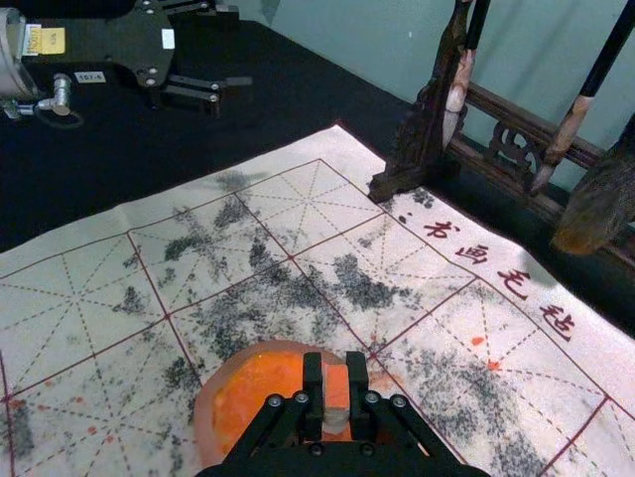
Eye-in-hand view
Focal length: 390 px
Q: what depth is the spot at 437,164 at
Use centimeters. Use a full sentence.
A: The depth of the spot at 437,164 is 35.2 centimeters.
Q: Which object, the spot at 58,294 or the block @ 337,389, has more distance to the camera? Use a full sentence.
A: In this photo, of the spot at 58,294 and the block @ 337,389, the more distant one is the spot at 58,294.
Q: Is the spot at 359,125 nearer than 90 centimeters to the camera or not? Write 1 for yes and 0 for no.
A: 1
